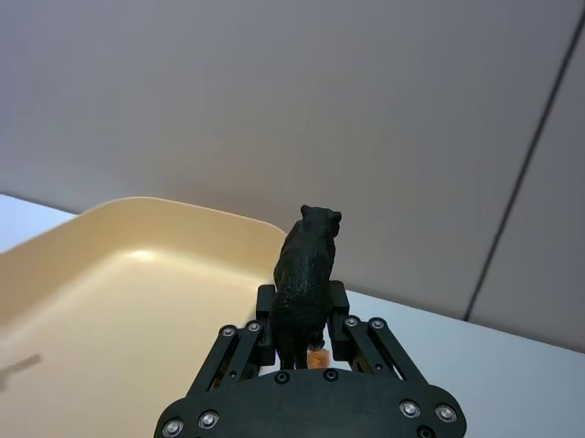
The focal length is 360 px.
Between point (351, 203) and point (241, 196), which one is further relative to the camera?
point (241, 196)

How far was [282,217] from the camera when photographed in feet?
1.454

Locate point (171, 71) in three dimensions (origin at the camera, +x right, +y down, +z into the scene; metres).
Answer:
(-0.131, -0.163, 0.393)

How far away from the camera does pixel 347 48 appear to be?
32.2 cm

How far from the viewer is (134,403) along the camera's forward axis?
0.970ft

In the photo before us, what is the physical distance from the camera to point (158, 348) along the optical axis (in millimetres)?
347

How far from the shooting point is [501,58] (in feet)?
0.952

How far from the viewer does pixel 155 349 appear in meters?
0.344

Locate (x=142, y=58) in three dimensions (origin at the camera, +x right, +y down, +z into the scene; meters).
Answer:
(-0.165, -0.179, 0.397)

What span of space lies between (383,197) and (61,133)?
0.442m

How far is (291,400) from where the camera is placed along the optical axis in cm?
10.6

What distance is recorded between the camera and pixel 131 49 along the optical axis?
0.397 m

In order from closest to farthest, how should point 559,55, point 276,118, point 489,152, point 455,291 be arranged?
point 559,55, point 489,152, point 276,118, point 455,291

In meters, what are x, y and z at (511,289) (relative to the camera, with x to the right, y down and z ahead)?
(0.240, 0.077, 0.389)

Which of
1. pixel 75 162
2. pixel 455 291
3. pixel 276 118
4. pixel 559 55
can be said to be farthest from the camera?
pixel 75 162

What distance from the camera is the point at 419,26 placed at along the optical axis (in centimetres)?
30.0

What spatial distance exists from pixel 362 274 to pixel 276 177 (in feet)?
0.523

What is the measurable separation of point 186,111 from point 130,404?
0.302 meters

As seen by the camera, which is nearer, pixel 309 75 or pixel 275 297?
pixel 275 297

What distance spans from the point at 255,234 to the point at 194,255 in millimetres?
94

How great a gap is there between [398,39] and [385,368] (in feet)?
0.916

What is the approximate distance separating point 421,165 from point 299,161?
128 mm

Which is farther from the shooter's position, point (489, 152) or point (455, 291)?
point (455, 291)
